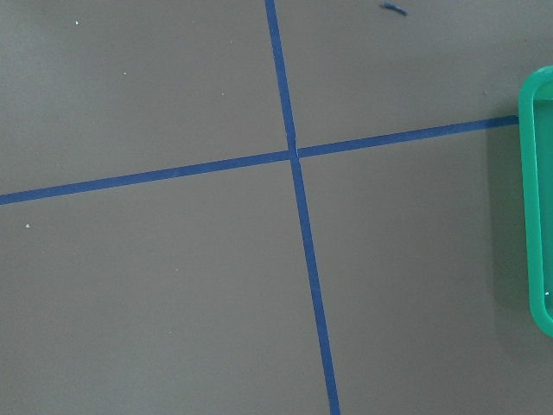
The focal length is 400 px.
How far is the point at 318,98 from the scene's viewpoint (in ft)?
1.392

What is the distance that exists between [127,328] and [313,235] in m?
0.219

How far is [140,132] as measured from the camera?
428 mm

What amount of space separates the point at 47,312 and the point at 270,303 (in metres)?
0.237

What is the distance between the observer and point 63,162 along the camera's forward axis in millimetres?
429

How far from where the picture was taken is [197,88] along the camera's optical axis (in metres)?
0.427

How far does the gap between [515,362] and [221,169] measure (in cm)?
36.7

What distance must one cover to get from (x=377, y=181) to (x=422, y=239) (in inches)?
3.01

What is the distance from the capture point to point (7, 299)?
42.8cm

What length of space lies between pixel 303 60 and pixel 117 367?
0.380m

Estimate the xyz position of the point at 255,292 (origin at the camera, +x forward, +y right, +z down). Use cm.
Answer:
(42.2, -2.2, 8.8)

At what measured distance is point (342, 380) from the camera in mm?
419

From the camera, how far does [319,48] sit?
0.425m

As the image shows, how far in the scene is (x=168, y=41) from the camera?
42.9 centimetres

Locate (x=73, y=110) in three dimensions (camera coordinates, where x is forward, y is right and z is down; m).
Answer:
(0.430, -0.217, -0.106)

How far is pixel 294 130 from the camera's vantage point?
424 mm

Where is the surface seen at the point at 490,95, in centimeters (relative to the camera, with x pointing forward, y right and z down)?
(42.0, 22.4, -11.9)

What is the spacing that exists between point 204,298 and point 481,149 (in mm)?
331
